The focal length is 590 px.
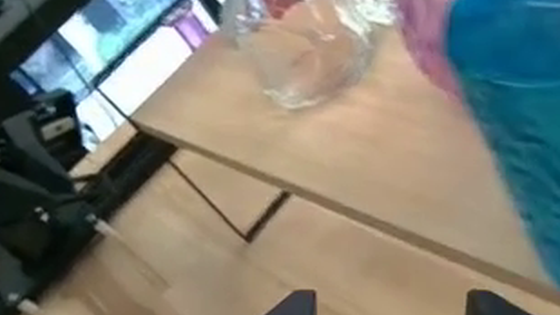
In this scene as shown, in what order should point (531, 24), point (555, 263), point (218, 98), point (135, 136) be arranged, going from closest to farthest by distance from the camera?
point (531, 24)
point (555, 263)
point (218, 98)
point (135, 136)

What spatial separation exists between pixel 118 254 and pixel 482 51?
0.542 m

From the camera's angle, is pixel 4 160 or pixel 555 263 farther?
pixel 4 160

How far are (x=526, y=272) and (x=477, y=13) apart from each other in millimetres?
88

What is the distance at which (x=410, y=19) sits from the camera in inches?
8.07

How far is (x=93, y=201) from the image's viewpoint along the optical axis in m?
0.679

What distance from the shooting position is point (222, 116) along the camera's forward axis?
0.347m

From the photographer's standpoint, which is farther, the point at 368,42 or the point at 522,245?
the point at 368,42

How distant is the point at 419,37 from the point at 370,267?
0.760ft

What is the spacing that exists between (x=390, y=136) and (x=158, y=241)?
37.7 cm

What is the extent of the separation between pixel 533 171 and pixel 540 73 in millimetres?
24

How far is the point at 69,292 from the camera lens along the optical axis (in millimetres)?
602

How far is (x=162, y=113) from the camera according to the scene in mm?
400

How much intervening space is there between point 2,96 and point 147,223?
0.484 metres

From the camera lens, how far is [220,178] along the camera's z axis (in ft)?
1.948

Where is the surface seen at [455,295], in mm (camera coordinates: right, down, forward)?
(108, 85, 347)

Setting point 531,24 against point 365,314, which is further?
point 365,314

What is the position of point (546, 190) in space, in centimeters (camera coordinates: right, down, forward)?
(5.8, 0.7, 12.2)

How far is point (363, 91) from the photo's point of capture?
0.932 feet

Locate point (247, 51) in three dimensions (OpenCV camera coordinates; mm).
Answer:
(-15, -51, 294)

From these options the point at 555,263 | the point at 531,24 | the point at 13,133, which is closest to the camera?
the point at 531,24

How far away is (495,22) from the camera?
0.373 ft

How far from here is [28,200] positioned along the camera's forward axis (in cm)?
42.5
